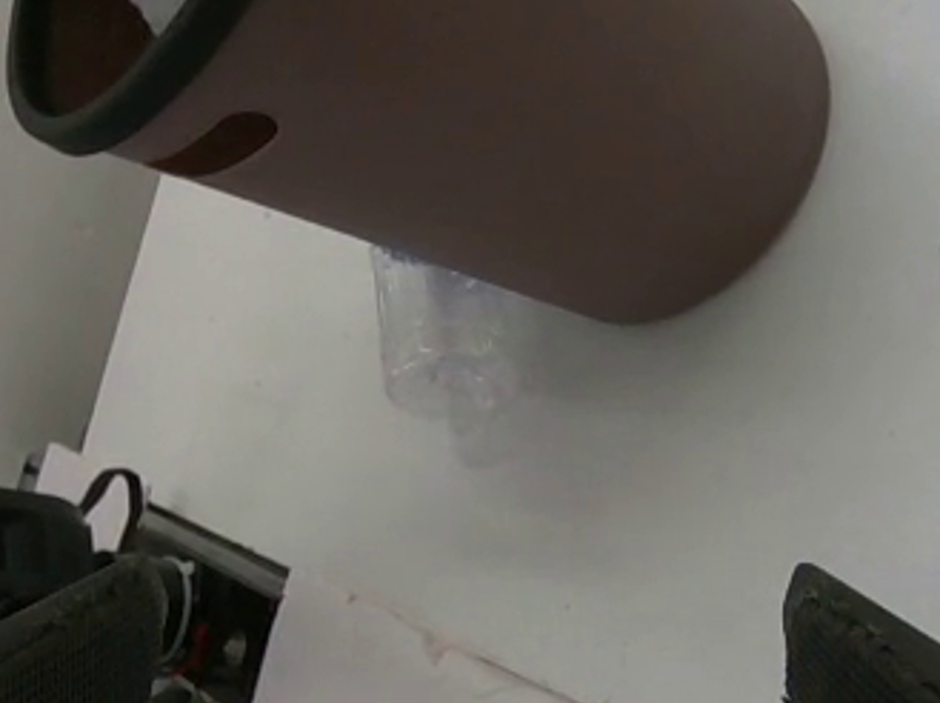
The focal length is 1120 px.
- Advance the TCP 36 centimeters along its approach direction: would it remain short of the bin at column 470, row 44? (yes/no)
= no
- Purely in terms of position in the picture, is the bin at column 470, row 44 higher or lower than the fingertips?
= higher
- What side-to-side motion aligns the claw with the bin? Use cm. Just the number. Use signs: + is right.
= -0.9
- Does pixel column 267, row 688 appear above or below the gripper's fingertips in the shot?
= below
